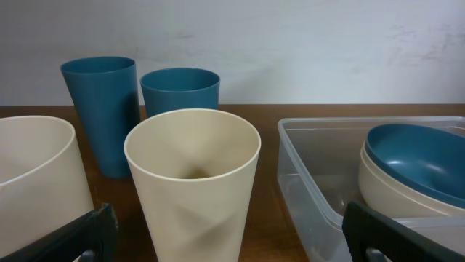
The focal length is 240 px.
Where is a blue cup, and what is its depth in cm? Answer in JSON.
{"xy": [100, 78], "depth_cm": 27.9}
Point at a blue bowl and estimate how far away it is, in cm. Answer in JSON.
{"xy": [417, 152], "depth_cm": 36.0}
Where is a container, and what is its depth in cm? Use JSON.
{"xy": [322, 141], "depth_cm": 35.8}
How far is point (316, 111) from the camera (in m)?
0.632
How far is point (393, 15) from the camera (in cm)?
58.8
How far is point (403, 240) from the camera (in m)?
0.064
